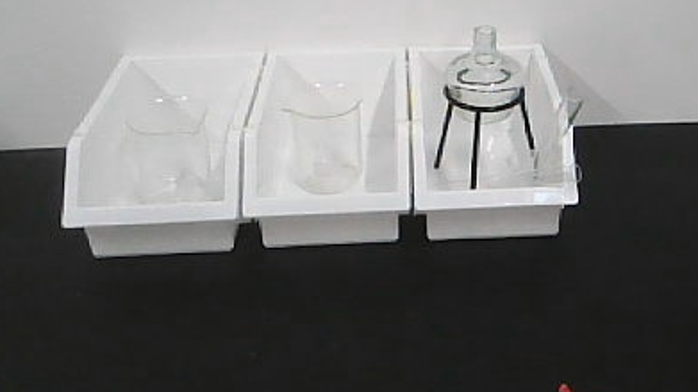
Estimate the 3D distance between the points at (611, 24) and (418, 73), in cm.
22.9
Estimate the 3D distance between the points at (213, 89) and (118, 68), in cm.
10.6
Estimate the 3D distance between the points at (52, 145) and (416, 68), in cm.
43.5
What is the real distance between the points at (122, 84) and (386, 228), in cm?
34.2
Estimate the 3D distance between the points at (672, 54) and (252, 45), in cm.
48.3
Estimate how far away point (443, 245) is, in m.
0.85
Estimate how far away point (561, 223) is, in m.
0.85
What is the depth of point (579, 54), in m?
1.02
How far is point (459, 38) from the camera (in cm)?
100.4
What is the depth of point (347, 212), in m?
0.82
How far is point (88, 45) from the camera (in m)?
0.98
